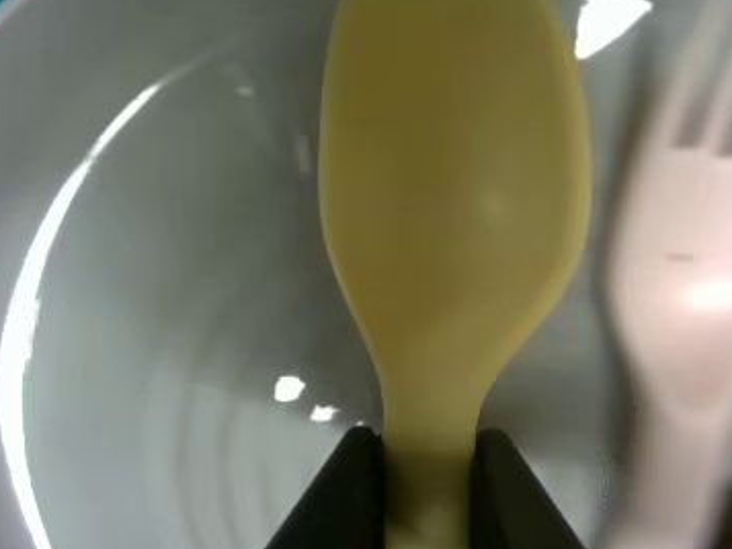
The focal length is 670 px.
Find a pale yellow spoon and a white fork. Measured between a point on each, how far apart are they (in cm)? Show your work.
Pale yellow spoon: at (456, 136), depth ≈ 8.3 cm
White fork: at (724, 197), depth ≈ 9.5 cm
Gap across the image ≈ 4.0 cm
Depth gap = 9.5 - 8.3 = 1.2 cm
Distance = √(gap across the image² + depth gap²) = √(4.0² + 1.2²) = 4.2 cm
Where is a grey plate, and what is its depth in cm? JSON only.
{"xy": [87, 234], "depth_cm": 9.9}
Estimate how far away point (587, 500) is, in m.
0.11
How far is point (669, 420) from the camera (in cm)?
10.5
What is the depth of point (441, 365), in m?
0.09
